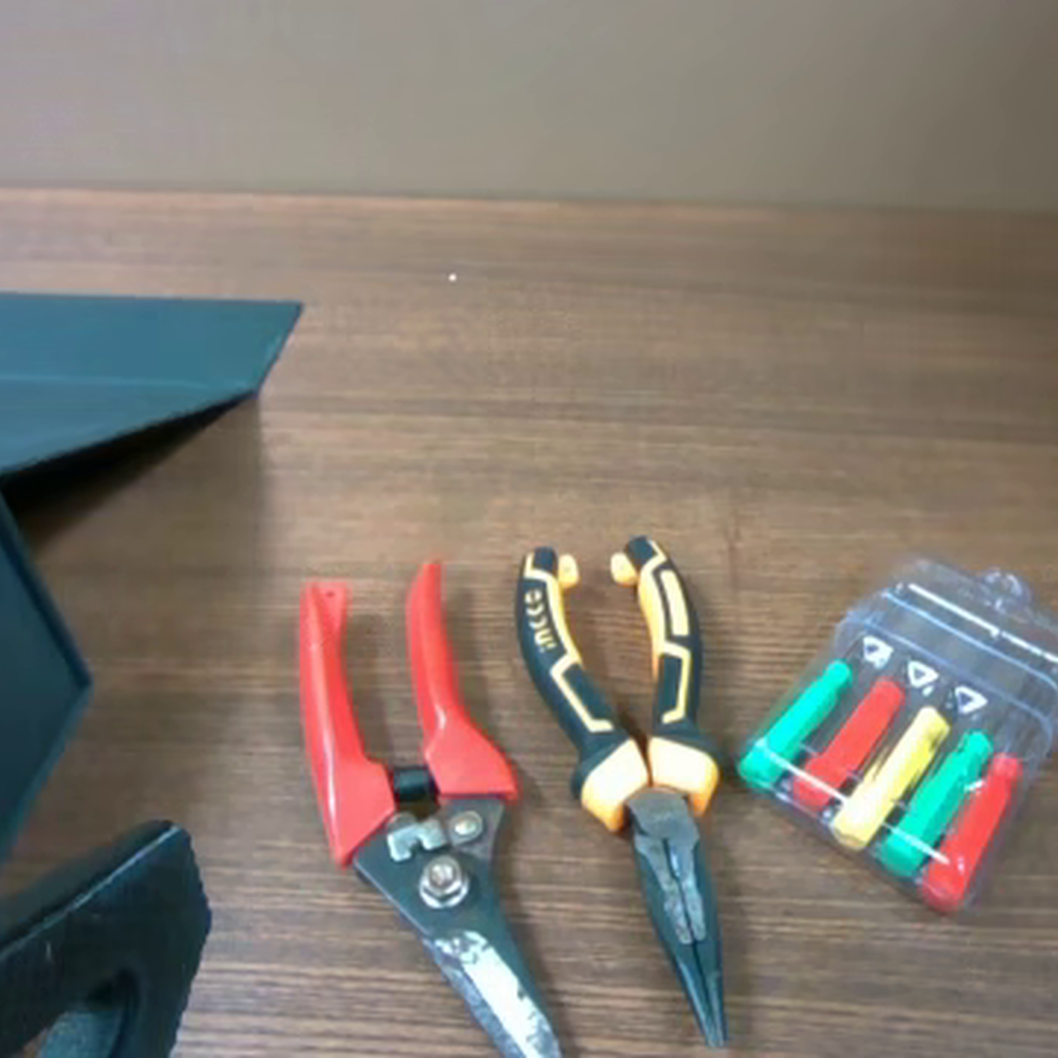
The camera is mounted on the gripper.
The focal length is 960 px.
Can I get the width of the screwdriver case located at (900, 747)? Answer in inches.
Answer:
Around 2.9 inches
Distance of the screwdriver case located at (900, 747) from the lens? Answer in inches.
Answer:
Around 10.9 inches
